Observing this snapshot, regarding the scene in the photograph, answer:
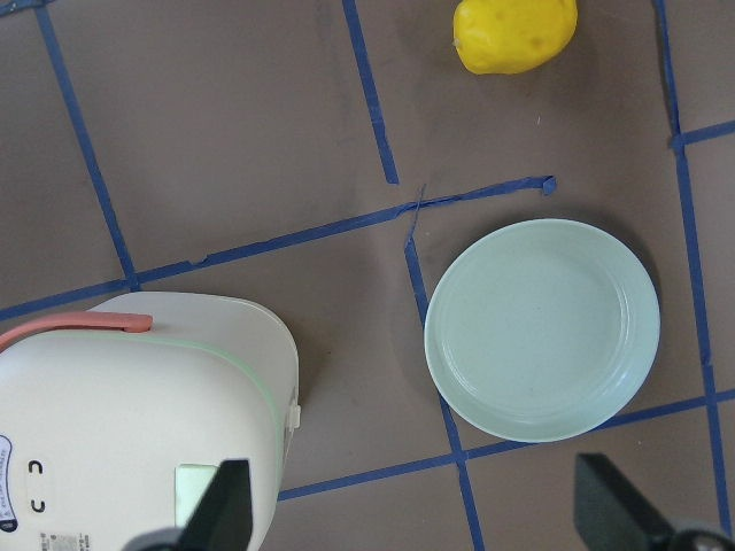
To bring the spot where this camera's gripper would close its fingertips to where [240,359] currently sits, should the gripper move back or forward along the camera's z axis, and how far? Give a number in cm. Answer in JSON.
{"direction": "forward", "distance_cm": 17.2}

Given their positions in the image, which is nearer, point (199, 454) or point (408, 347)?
point (199, 454)

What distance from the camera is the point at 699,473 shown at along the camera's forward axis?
506mm

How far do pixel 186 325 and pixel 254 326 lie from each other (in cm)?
5.2

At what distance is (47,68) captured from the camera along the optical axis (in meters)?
0.431

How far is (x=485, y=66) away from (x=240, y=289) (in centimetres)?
27.5

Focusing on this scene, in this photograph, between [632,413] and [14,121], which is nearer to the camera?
[14,121]

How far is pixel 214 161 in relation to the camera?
1.470ft

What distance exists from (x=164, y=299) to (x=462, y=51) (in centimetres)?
29.9

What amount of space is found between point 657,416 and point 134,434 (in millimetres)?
446

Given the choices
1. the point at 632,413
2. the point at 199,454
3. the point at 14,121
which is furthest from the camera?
the point at 632,413

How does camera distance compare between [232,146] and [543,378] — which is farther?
[543,378]

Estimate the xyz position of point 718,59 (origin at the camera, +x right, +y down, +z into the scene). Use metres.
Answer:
(0.279, -0.173, 0.428)

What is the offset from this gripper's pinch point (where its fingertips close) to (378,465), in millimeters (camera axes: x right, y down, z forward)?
(-7, 125, 347)

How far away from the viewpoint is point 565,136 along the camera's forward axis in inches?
17.38

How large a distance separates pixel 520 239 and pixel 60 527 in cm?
38.1

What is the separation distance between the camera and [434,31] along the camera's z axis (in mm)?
425

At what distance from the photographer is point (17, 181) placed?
451 millimetres

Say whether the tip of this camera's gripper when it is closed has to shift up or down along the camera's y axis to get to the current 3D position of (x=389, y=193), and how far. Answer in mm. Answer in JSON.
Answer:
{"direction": "up", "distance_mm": 127}

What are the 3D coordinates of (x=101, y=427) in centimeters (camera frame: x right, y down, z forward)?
(-15.5, 8.9, 30.1)

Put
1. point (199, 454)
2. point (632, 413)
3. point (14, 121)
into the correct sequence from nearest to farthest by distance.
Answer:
point (199, 454)
point (14, 121)
point (632, 413)

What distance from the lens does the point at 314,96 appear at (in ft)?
1.433

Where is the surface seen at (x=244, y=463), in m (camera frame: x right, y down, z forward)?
(-0.035, 0.051, 0.142)

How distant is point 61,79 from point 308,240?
240 mm

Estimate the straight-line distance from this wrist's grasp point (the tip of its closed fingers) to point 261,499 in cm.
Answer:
19.7

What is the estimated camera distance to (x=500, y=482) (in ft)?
1.670

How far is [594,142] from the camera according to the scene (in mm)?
443
